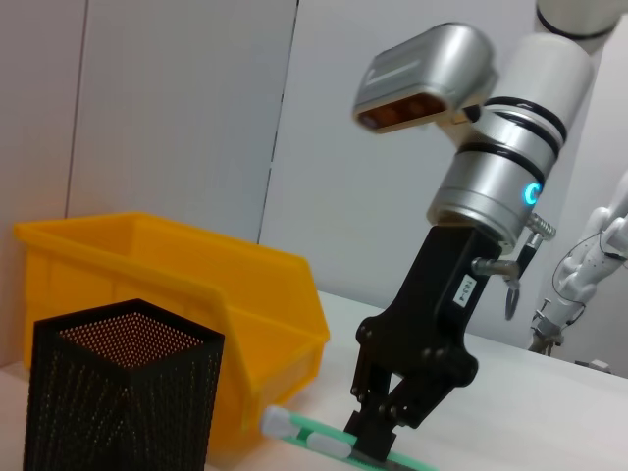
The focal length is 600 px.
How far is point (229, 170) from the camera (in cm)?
77.6
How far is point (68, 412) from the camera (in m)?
0.30
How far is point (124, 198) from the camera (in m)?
0.58
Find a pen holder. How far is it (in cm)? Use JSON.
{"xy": [123, 402], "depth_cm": 28.2}
